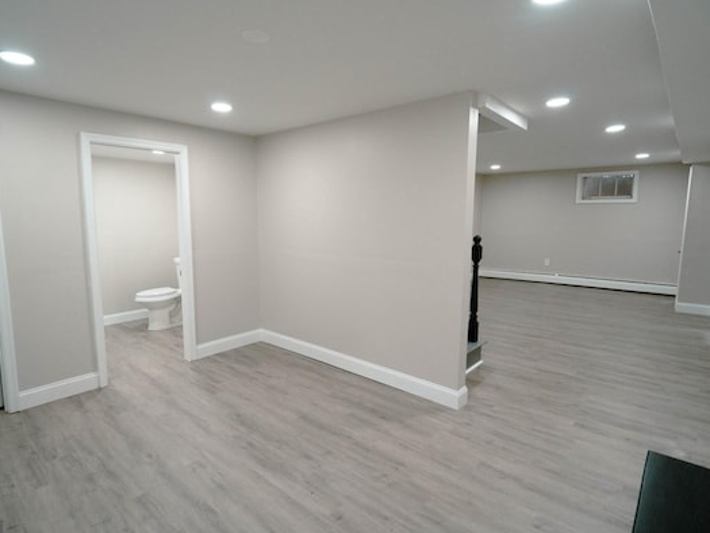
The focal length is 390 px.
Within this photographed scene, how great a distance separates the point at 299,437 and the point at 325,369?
1.19 m

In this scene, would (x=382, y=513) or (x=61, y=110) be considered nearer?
(x=382, y=513)

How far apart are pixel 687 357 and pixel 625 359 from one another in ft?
2.23

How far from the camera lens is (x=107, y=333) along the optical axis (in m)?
4.81

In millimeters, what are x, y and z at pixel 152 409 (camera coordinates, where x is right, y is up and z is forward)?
(-1591, -1115, 2982)

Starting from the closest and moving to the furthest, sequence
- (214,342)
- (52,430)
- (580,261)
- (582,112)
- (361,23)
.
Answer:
(361,23), (52,430), (582,112), (214,342), (580,261)

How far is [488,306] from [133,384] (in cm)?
528

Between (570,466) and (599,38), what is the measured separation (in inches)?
93.9

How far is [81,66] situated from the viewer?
7.46 ft

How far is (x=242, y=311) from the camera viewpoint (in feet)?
14.6

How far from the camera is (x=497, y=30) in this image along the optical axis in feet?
6.18

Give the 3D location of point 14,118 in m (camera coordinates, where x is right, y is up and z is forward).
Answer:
(-2.51, 1.09, 2.74)

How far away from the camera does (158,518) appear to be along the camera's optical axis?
1.90 m

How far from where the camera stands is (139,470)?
2259 millimetres

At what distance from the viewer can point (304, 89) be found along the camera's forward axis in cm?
277

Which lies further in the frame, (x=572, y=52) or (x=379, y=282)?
(x=379, y=282)

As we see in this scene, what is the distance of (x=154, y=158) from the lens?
5.08m

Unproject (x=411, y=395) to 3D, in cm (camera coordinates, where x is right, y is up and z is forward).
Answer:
(47, -108, 328)

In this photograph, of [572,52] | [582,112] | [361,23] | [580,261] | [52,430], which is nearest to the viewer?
[361,23]

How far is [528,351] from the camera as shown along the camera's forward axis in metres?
4.43

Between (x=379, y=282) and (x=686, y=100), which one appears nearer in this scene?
(x=686, y=100)

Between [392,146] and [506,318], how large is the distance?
366 cm

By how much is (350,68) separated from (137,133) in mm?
2212
